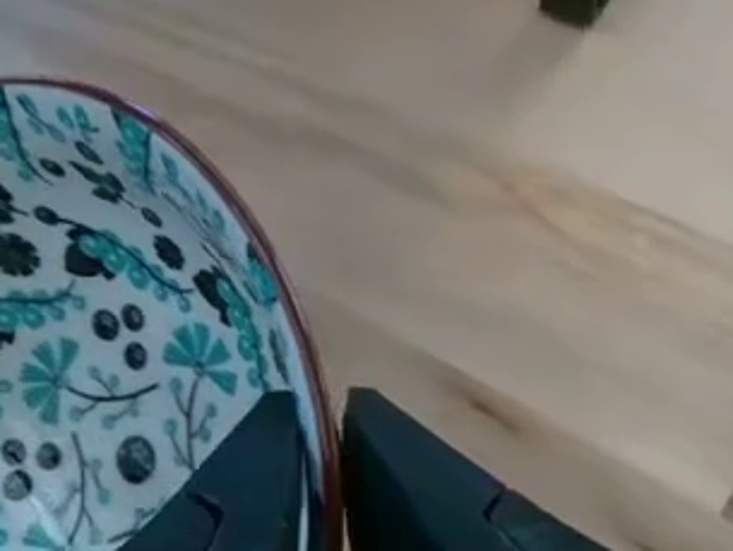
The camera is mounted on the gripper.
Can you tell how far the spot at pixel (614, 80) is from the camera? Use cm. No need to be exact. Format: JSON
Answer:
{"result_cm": 16}
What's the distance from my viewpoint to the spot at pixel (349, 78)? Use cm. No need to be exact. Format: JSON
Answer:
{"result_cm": 17}
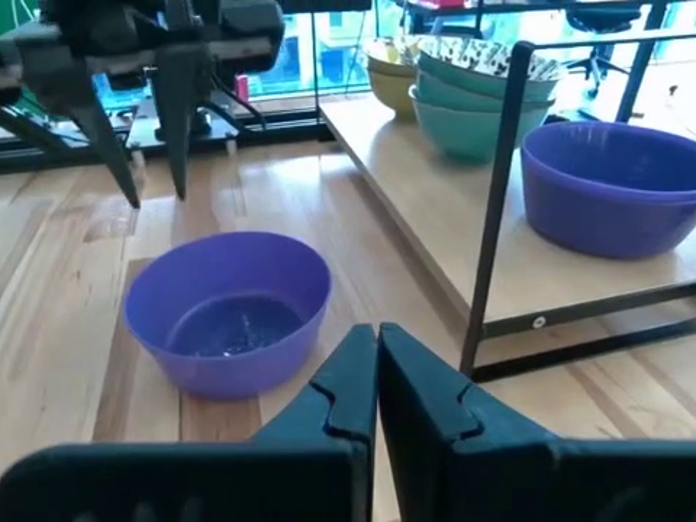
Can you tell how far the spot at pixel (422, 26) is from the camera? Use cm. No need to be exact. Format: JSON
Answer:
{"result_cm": 222}
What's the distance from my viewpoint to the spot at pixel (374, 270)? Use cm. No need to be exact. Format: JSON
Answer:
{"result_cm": 36}
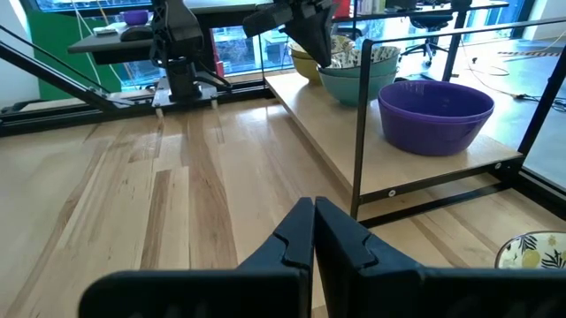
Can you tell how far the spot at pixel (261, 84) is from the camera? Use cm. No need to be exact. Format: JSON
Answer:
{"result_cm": 63}
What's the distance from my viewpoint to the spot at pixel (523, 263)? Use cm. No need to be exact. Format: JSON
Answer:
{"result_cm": 20}
